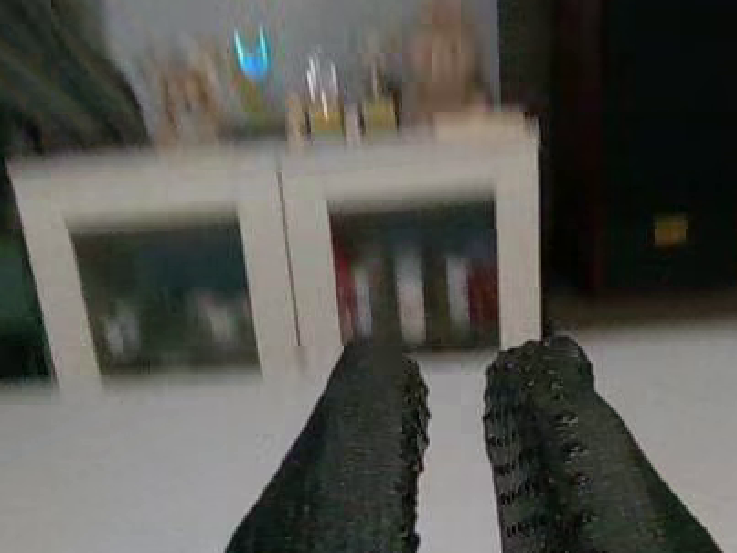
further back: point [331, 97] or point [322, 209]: Point [331, 97]
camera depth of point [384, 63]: 128 cm
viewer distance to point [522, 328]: 110 cm
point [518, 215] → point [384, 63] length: 41 cm
